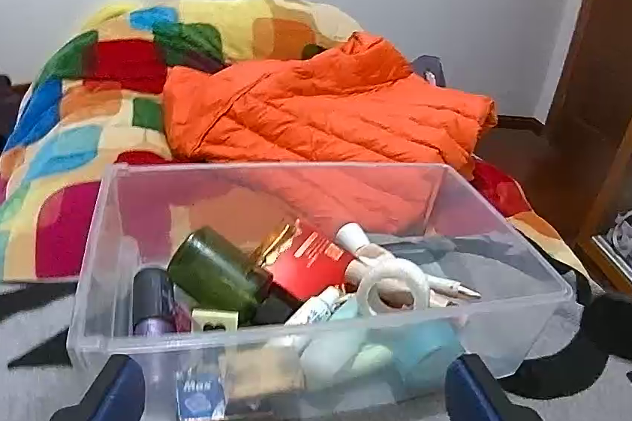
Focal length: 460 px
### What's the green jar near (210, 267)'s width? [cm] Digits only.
4.1

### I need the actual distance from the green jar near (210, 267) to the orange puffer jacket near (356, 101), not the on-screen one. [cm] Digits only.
46.5

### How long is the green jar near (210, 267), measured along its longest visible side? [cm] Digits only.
5.8

